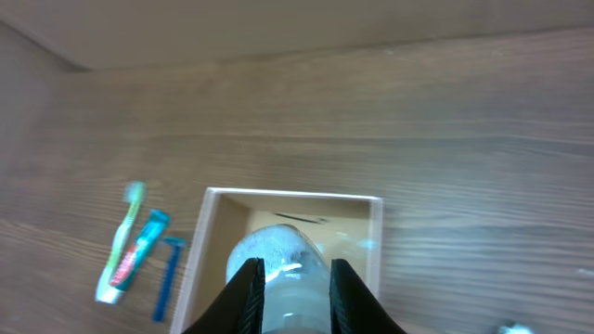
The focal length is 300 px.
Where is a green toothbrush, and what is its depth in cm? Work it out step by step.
Pixel: (106, 293)
Edges: (105, 301), (135, 182)
Span in pixels = √((135 − 105)² + (301 − 182)²) = 123 px
Real span ≈ 19.7 cm
Depth = focal length × real span ÷ span in pixels = 300 × 19.7 ÷ 123 = 48.0 cm
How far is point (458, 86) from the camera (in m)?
0.40
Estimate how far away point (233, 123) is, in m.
0.51
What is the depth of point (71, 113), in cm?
70.3
